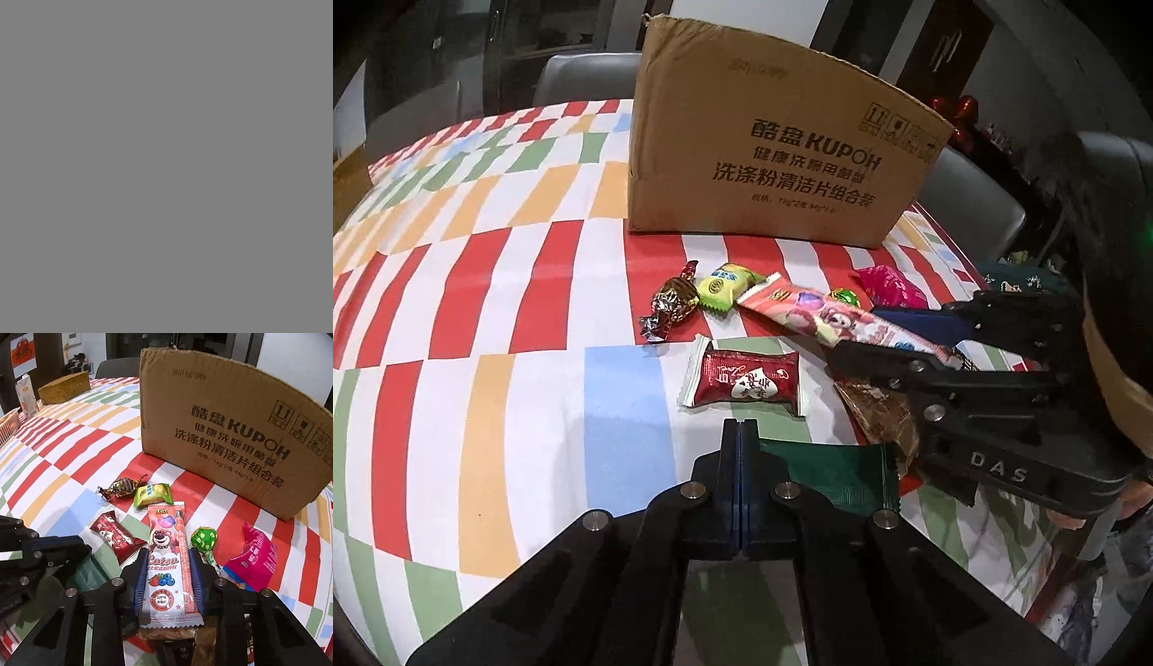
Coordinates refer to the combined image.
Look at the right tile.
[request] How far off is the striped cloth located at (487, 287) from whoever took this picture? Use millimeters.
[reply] 150 millimeters
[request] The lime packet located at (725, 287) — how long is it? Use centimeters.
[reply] 3.7 centimeters
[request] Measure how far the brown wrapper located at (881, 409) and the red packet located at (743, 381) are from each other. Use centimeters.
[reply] 7.4 centimeters
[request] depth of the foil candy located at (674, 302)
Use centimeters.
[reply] 15.8 centimeters
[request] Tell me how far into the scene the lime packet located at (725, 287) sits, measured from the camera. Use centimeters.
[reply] 18.0 centimeters
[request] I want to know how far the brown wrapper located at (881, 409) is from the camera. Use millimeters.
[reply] 148 millimeters
